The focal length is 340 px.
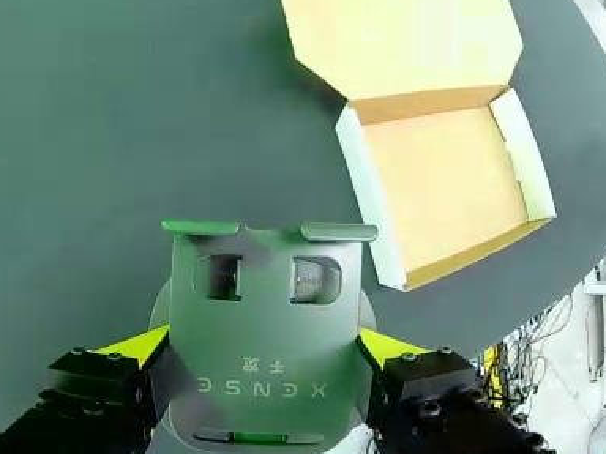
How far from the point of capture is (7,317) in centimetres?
21.5

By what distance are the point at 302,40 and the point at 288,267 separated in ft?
0.624

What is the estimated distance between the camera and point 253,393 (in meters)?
0.091

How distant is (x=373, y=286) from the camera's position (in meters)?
0.270

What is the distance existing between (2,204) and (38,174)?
5.5cm

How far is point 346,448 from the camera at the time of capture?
0.892 meters

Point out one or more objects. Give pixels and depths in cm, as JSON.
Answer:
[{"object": "green metal phone stand", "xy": [261, 314], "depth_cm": 9.2}]

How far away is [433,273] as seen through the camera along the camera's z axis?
249 millimetres

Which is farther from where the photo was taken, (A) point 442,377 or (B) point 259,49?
(B) point 259,49

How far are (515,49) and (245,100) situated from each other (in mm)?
285

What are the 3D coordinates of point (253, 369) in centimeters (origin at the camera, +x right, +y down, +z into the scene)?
(-1.4, 4.2, 9.1)

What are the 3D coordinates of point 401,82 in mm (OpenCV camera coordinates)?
(82, -114, 242)

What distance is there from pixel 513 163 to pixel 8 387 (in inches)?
22.57

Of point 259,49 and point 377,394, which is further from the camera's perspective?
point 259,49

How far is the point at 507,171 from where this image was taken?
301 millimetres

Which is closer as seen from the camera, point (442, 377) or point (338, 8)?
point (442, 377)

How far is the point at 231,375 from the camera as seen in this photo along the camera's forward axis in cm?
9.0

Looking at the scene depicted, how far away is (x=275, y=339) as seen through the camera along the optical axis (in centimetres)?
9.2
